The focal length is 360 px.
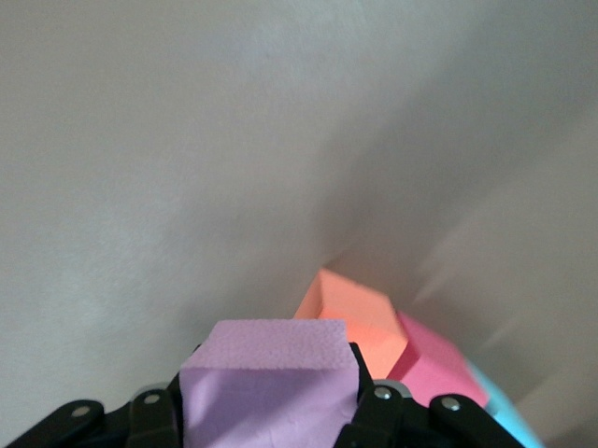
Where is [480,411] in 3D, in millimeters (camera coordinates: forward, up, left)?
(102, -53, -51)

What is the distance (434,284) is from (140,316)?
23.1 cm

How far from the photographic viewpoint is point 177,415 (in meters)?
0.11

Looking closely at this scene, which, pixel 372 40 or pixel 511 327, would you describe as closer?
pixel 372 40

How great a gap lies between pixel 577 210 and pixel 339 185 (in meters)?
0.18

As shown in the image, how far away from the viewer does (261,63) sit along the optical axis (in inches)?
9.28

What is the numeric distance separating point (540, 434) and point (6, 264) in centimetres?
46.3

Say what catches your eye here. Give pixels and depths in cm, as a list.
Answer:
- pink block [271,382]: 11.6 cm

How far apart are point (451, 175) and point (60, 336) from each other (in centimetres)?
32.7

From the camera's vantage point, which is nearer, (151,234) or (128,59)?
(128,59)

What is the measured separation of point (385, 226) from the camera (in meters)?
0.27

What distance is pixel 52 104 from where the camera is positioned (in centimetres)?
24.1

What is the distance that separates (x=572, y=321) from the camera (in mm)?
287

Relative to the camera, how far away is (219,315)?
0.929 ft

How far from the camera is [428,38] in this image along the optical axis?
0.763ft

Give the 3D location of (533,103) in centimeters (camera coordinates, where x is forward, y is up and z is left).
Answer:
(24.3, 8.3, -15.8)

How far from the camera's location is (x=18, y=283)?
27.6 centimetres
